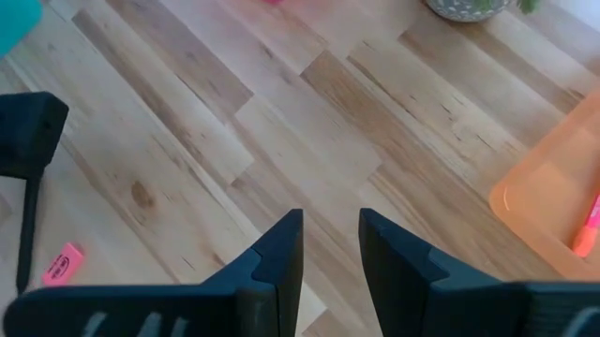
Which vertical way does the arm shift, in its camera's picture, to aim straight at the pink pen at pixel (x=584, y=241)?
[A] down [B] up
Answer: A
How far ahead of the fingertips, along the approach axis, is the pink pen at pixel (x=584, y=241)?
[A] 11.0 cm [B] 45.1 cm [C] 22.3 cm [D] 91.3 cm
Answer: A
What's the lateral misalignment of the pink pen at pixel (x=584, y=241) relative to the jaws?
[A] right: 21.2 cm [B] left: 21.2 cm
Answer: A
